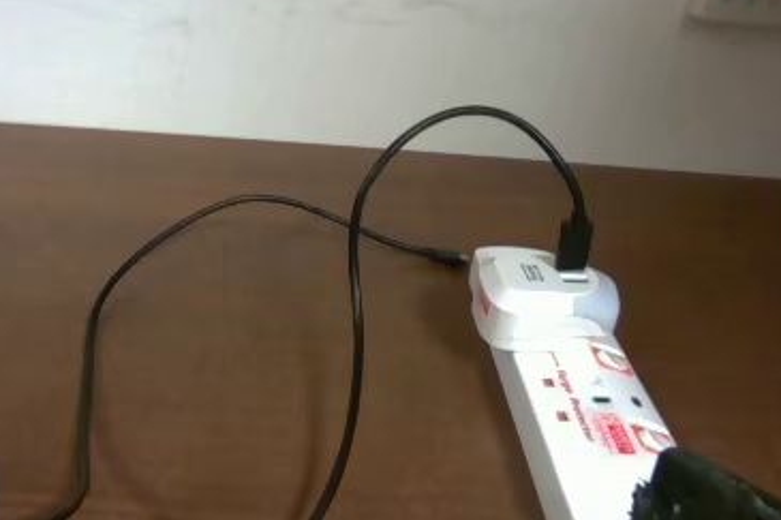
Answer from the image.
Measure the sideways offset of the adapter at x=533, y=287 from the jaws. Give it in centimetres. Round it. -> right 11 cm
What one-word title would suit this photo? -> Wiring
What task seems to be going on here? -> A black cable seems to be getting plugged into or unplugged from a white adapter on a power strip.
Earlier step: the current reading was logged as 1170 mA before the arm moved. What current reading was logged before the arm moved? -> The logged current reading was 1170 mA.
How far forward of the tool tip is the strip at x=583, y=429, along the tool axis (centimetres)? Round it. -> 17 cm
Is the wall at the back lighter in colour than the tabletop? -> Yes, the wall is lighter.
